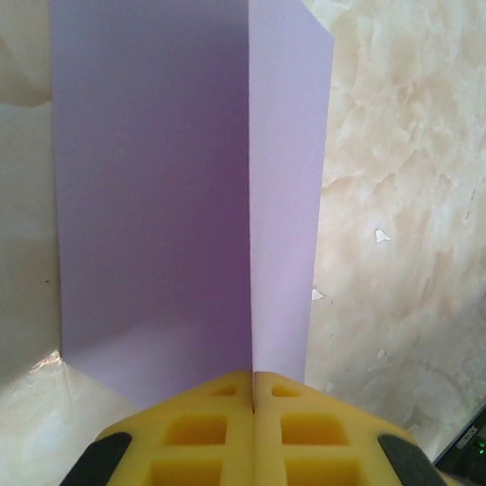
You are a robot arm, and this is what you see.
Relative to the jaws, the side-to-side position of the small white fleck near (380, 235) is 6.3 centimetres right.
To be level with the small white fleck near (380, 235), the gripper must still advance 11.1 centimetres.
